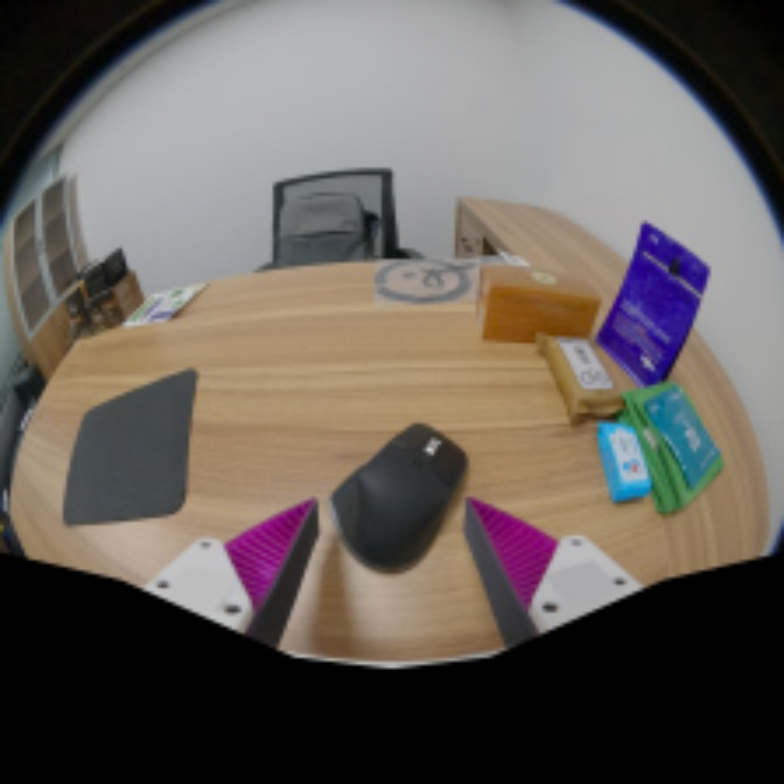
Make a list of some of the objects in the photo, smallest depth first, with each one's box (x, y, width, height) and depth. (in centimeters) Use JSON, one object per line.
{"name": "black computer mouse", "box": [332, 424, 137, 146], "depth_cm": 17.9}
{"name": "blue tissue packet", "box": [598, 424, 53, 76], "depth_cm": 21.6}
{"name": "brown snack package", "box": [536, 332, 101, 92], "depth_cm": 26.2}
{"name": "brown wooden box", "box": [476, 266, 126, 77], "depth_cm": 32.3}
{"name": "black office chair", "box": [259, 168, 165, 102], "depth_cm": 81.6}

